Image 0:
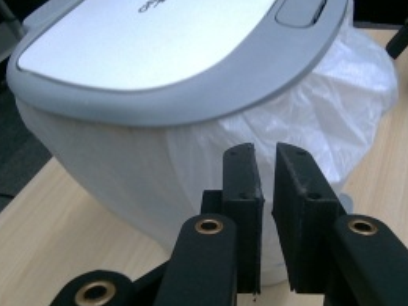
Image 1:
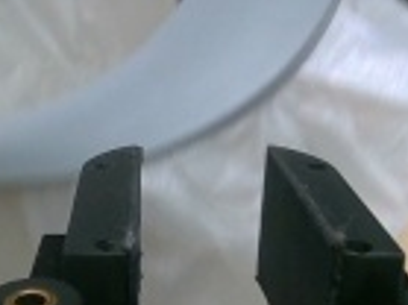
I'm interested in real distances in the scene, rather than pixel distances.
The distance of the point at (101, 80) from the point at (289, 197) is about 7.5 cm.
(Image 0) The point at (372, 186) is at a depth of 37.2 cm.
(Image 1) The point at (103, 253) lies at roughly 7.4 cm from the camera.
